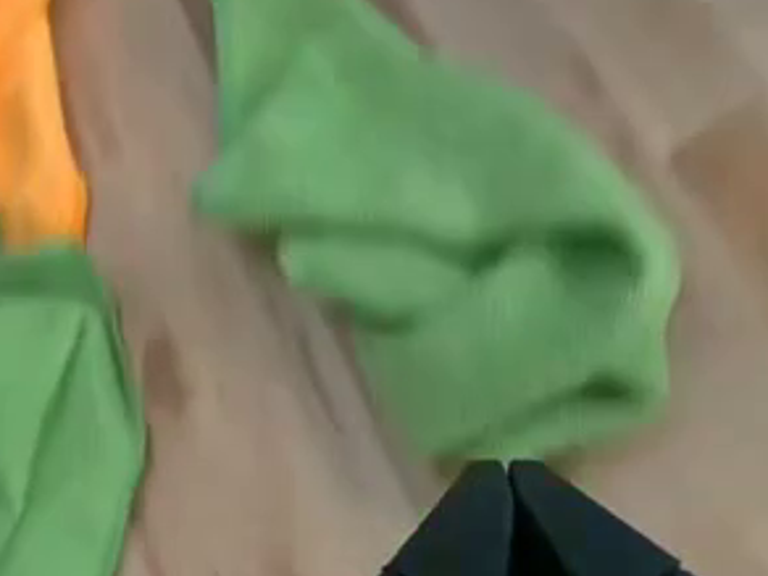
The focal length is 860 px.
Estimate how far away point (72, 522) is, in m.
0.301
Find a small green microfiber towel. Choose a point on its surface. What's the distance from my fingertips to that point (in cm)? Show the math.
Where the fingertips would meet: at (517, 497), depth ≈ 10.9 cm
Small green microfiber towel: at (456, 219), depth ≈ 27.3 cm
Forward = object depth − fingertip depth = 27.3 − 10.9 = 16.4 cm
Right of the fingertips ≈ -0.3 cm
Down from the fingertips ≈ -6.1 cm
Total distance = √(forward² + right² + down²) = √(16.4² + (-0.3)² + (-6.1)²) = 17.5 cm
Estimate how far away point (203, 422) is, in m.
0.313
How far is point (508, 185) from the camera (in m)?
0.271
